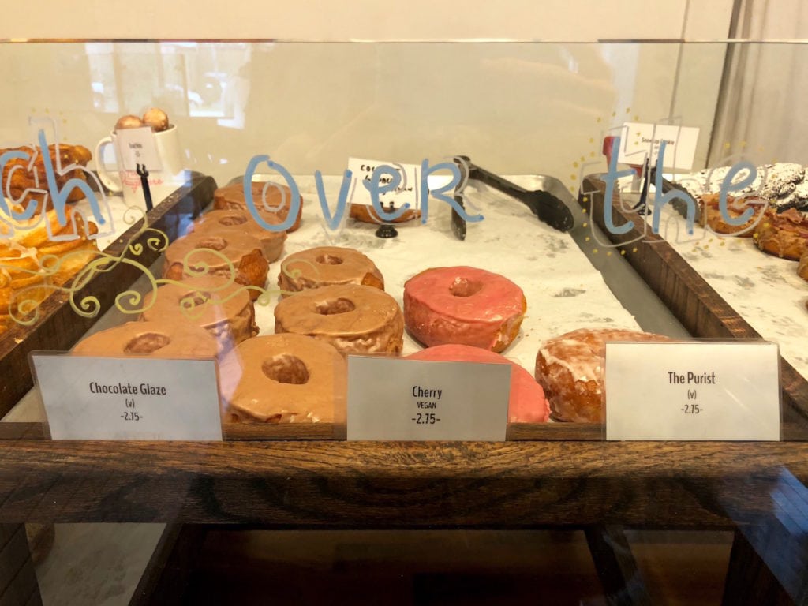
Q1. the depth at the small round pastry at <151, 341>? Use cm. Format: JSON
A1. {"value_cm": 63.7}

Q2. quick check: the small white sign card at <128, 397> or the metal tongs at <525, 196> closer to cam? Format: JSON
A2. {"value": "small white sign card"}

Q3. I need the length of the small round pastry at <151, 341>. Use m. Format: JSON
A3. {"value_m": 0.099}

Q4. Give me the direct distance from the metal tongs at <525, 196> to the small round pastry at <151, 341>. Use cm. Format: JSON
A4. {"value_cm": 34.9}

